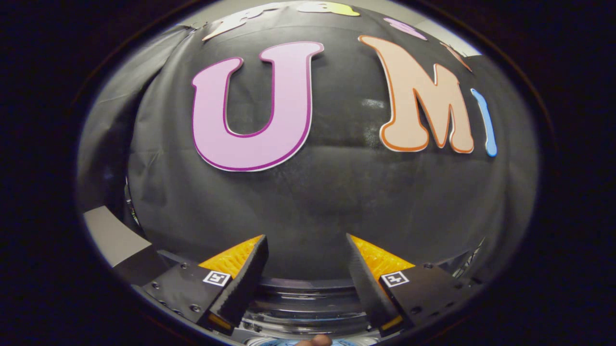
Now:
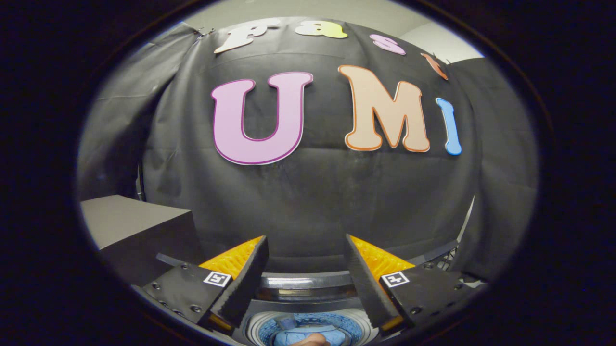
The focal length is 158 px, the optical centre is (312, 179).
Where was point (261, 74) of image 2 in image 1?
[251, 50]
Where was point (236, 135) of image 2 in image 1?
[217, 127]
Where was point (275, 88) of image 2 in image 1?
[269, 63]
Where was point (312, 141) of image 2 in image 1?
[327, 136]
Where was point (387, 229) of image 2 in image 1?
[416, 249]
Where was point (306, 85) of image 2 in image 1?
[314, 57]
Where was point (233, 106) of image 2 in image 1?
[214, 92]
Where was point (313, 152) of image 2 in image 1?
[329, 153]
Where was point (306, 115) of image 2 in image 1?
[316, 96]
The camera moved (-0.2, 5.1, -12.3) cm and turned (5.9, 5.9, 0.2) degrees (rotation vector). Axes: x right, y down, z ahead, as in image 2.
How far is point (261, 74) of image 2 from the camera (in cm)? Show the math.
In image 1: (251, 50)
Lens distortion: too large to triangulate
Depth by eye ~ 33.7 cm
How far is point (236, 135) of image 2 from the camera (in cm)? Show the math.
In image 1: (217, 127)
Lens distortion: too large to triangulate
Depth by eye ~ 35.9 cm
